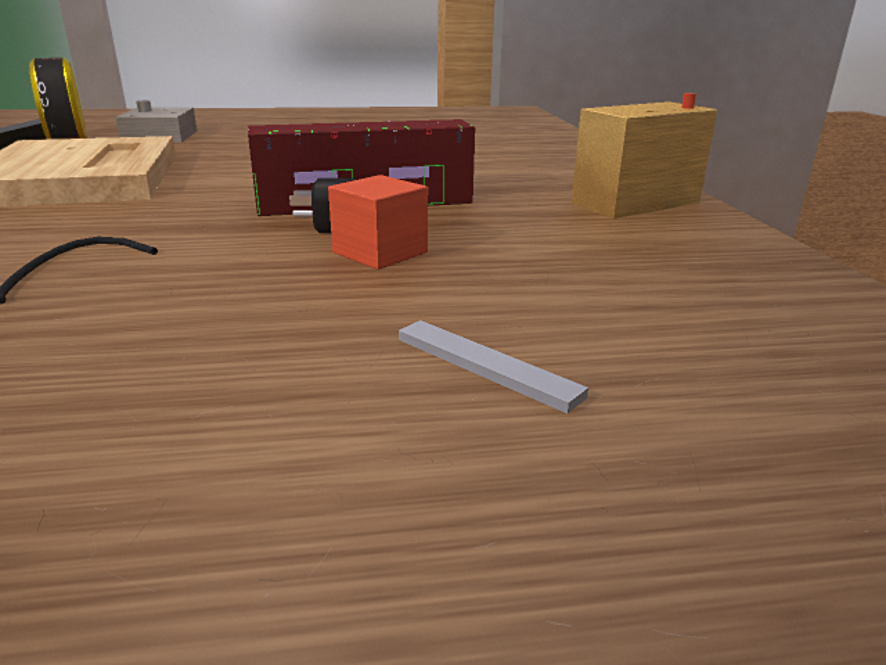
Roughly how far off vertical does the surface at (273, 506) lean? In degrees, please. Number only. 90
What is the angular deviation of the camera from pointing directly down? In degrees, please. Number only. 63
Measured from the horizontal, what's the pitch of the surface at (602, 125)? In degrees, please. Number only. 90
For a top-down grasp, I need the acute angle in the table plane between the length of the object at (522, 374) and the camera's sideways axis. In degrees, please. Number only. 41
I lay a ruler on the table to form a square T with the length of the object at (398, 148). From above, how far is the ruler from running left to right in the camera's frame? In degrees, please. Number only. 75
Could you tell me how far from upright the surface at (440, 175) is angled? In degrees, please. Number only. 0
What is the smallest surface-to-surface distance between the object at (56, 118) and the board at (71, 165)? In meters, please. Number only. 0.041
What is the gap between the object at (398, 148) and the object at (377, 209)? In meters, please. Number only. 0.066
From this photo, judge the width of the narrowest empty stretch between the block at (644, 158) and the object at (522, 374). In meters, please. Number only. 0.229
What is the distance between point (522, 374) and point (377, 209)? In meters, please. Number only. 0.148
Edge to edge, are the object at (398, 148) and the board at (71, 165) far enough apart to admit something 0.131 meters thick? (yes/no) no
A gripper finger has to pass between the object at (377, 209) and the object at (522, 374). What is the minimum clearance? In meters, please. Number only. 0.081
